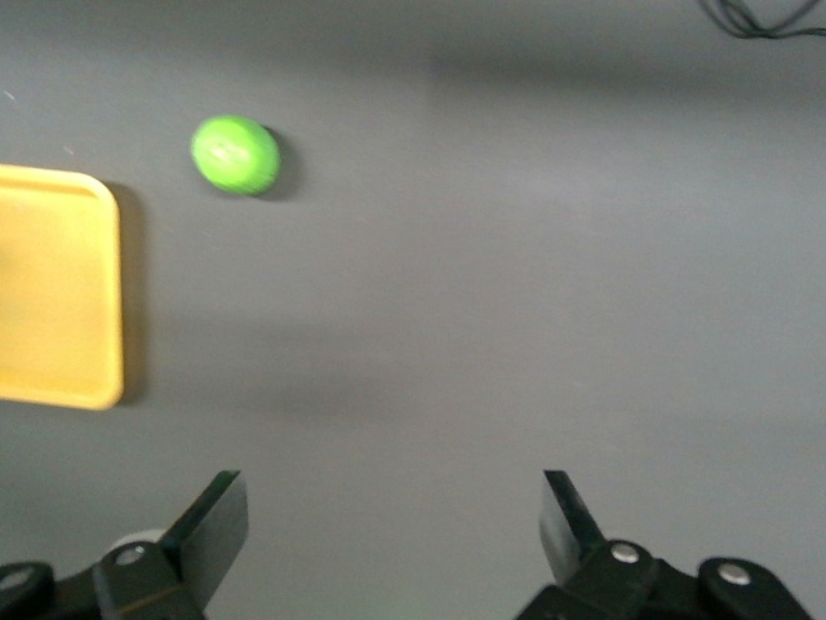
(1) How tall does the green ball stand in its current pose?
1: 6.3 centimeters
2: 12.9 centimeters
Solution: 1: 6.3 centimeters
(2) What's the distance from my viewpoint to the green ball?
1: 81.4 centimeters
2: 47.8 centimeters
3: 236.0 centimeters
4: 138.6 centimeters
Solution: 2: 47.8 centimeters
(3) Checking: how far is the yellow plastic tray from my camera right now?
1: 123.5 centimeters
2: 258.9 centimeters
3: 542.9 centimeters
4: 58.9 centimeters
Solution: 4: 58.9 centimeters
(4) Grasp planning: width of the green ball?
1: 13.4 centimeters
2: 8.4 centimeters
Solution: 2: 8.4 centimeters
